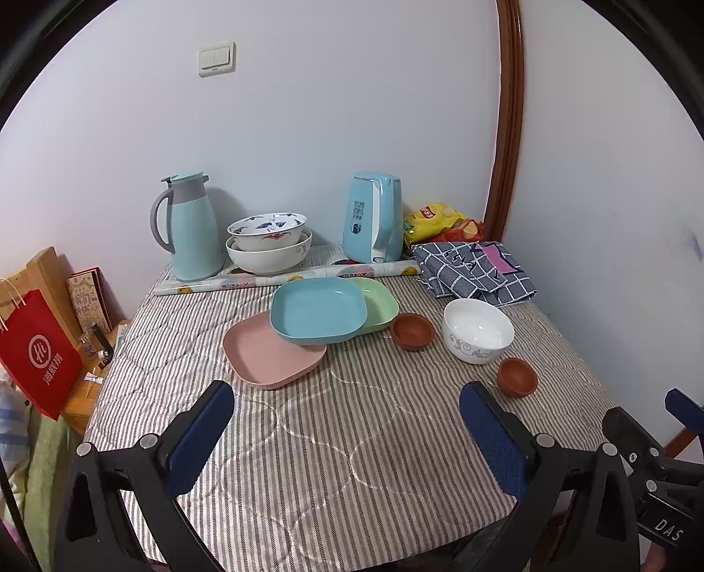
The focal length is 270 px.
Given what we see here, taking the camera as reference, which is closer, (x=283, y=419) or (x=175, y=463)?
(x=175, y=463)

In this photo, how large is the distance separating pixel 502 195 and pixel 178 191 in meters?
0.89

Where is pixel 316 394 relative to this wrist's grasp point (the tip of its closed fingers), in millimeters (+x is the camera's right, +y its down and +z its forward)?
(-42, 83, 214)

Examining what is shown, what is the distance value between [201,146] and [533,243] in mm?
930

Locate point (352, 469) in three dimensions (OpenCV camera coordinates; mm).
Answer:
(5, 182, 263)

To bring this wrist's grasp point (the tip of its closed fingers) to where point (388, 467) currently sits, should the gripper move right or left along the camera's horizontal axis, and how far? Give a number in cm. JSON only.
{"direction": "right", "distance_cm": 4.6}

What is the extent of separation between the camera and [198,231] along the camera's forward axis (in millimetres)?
505

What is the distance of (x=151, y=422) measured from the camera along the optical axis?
27.3cm

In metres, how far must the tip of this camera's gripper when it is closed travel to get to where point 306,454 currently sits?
0.20

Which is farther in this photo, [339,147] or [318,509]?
[339,147]

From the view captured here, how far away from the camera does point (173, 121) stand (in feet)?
1.45

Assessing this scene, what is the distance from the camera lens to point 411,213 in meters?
0.73

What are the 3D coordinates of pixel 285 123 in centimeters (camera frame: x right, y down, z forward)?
(-14.8, -43.4, 52.7)

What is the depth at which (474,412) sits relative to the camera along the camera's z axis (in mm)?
95

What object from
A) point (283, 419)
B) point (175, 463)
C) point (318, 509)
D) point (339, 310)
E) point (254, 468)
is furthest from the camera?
point (339, 310)

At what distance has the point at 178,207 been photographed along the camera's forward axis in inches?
18.05

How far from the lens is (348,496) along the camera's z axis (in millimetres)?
235

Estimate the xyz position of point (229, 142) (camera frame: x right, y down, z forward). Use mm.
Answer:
(-285, -393, 518)

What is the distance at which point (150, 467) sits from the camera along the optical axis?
5.2 centimetres

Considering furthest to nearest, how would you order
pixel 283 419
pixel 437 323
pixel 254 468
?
pixel 437 323, pixel 283 419, pixel 254 468

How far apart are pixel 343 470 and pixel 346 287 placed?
28.2 cm

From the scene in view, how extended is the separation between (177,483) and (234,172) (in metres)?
0.67

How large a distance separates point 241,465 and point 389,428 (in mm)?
183

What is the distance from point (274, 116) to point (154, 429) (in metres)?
0.67

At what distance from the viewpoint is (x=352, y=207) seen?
1.907ft

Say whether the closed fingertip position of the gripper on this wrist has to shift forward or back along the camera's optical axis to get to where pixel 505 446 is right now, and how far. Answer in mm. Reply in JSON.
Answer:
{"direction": "back", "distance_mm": 62}
